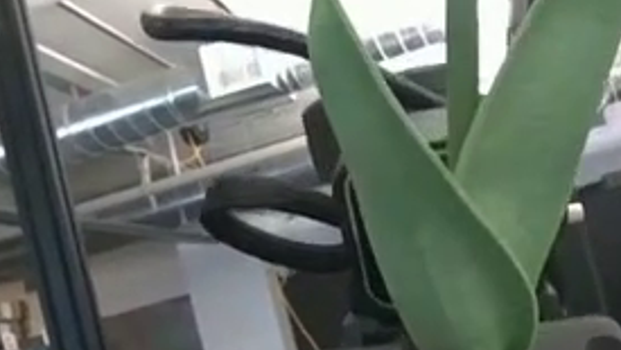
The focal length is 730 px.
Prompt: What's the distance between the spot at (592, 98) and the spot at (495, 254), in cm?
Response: approx 2.7 centimetres

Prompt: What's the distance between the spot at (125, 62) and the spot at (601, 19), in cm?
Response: approx 420.6 centimetres

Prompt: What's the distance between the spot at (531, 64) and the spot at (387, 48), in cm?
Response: approx 386.5 centimetres

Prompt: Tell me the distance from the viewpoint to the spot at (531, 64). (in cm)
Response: The spot at (531, 64) sits about 9.7 centimetres away.

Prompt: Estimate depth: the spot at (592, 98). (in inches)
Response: About 3.8 inches.

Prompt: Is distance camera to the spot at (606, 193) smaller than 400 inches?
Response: yes

